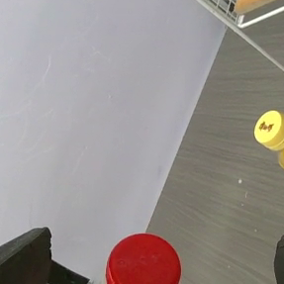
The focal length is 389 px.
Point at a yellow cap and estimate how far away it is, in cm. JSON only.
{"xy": [275, 131], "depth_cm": 31.4}
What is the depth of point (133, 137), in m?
0.84
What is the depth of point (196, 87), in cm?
89.0
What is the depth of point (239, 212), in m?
0.63
